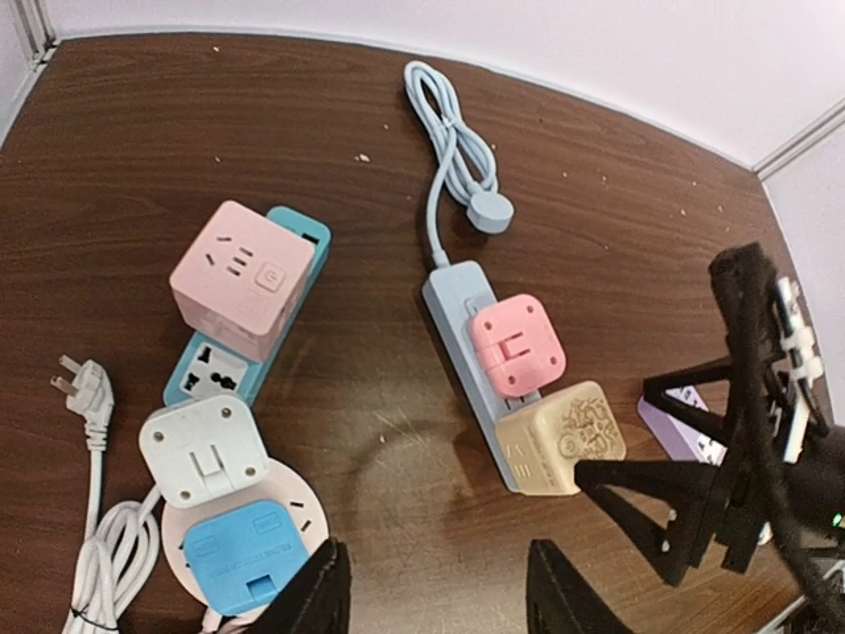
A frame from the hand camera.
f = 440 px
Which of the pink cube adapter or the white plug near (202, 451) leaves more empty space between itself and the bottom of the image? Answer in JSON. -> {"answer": "the pink cube adapter"}
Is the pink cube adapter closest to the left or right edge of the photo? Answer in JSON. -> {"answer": "left"}
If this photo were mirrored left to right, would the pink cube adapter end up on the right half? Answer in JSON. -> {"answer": "yes"}
